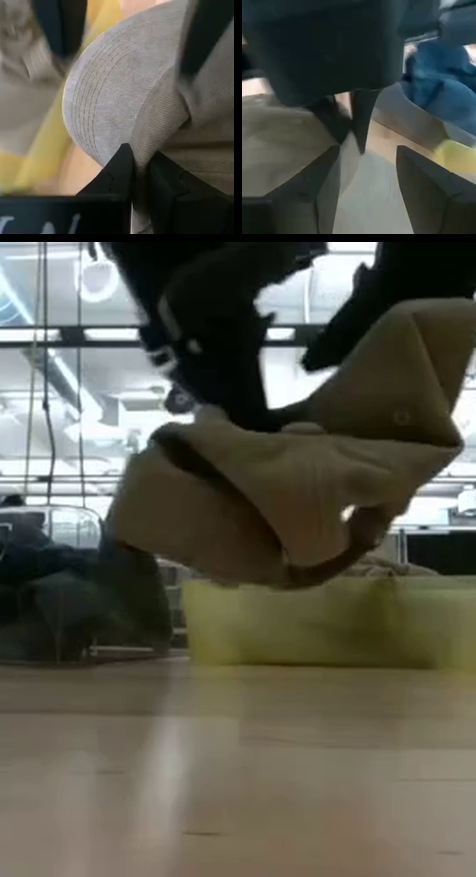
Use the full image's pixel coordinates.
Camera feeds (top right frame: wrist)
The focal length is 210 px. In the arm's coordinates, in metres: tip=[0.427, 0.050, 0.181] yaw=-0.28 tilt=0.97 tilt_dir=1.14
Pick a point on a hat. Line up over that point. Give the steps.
Hat: at (365, 191)
Spot straight below the gripper: (326, 215)
Gap right in the picture ≈ 0.052 m
Gap up in the picture ≈ 0.033 m
Picture right, in the arm's axes = (cos(yaw), sin(yaw)) = (cos(-0.28), sin(-0.28)) = (0.961, -0.276)
Picture up, in the arm's axes = (-sin(yaw), cos(yaw)) = (0.276, 0.961)
Move = gap right · picture right + gap up · picture up = 0.052 · (0.961, -0.276) + 0.033 · (0.276, 0.961) = (0.059, 0.017) m
Goal = tip + move = (0.427, 0.050) + (0.059, 0.017) = (0.486, 0.067) m
Length of the move = √(0.059² + 0.017²) = 0.061 m
Lined up before moving (within 0.02 m)? 0.061 ≥ 0.02, so no
